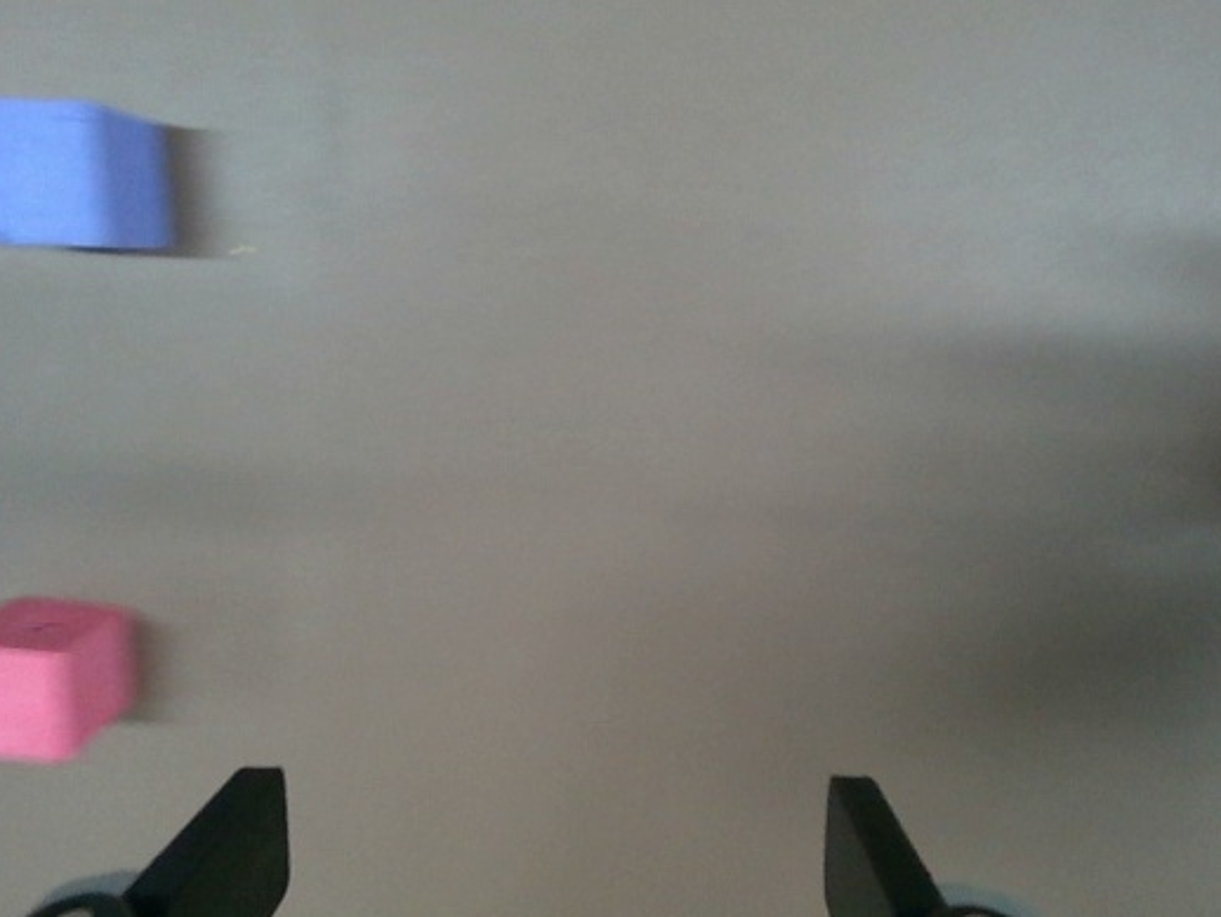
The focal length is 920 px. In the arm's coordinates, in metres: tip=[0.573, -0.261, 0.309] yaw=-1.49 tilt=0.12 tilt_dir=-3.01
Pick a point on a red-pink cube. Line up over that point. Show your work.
Red-pink cube: at (31, 677)
Spot straight below the gripper: (591, 474)
Offset right in the image ≈ -0.273 m
Offset up in the image ≈ -0.086 m
Image right, in the arm's axes = (cos(yaw), sin(yaw)) = (cos(-1.49), sin(-1.49)) = (0.081, -0.997)
Image up, in the arm's axes = (-sin(yaw), cos(yaw)) = (0.997, 0.081)
Move = offset right * image right + offset up * image up = -0.273 * (0.081, -0.997) + (-0.086) * (0.997, 0.081) = (-0.108, 0.265) m
Target = tip + move = (0.573, -0.261) + (-0.108, 0.265) = (0.465, 0.004) m
Distance to move = sqrt((-0.108)^2 + 0.265^2) = 0.286 m
Already lined up (within 0.02 m)? 0.286 >= 0.02, so no
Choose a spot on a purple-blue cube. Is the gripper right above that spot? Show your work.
Purple-blue cube: at (57, 175)
Spot straight below the gripper: (591, 474)
Offset right in the image ≈ -0.222 m
Offset up in the image ≈ 0.145 m
Image right, in the arm's axes = (cos(yaw), sin(yaw)) = (cos(-1.49), sin(-1.49)) = (0.081, -0.997)
Image up, in the arm's axes = (-sin(yaw), cos(yaw)) = (0.997, 0.081)
Move = offset right * image right + offset up * image up = -0.222 * (0.081, -0.997) + 0.145 * (0.997, 0.081) = (0.127, 0.233) m
Target = tip + move = (0.573, -0.261) + (0.127, 0.233) = (0.700, -0.028) m
Distance to move = sqrt(0.127^2 + 0.233^2) = 0.265 m
Lined up (within 0.02 m)? 0.265 >= 0.02, so no
